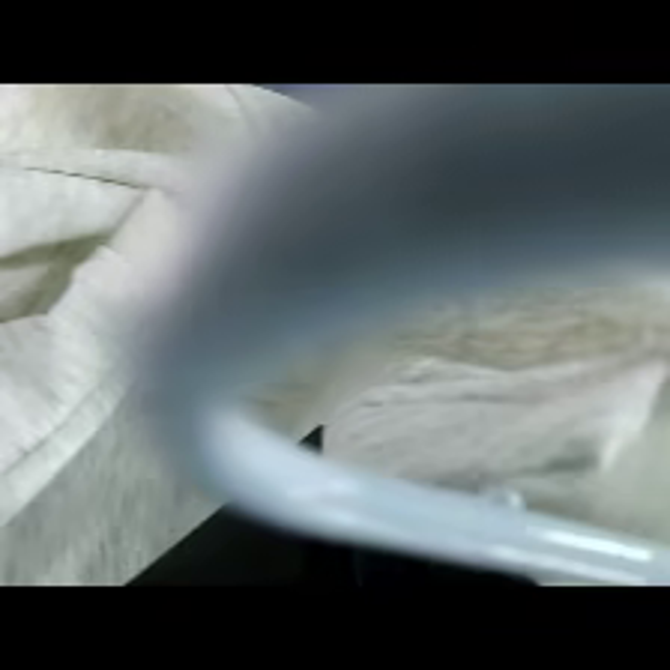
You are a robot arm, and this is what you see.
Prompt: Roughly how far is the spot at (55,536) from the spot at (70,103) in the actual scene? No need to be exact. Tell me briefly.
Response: 174 mm or so.

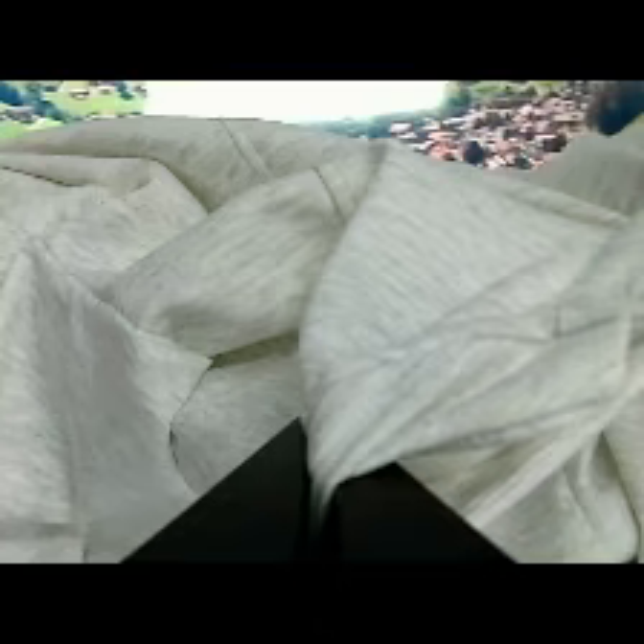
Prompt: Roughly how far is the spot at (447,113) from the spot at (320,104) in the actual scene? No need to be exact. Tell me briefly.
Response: 82 mm or so.

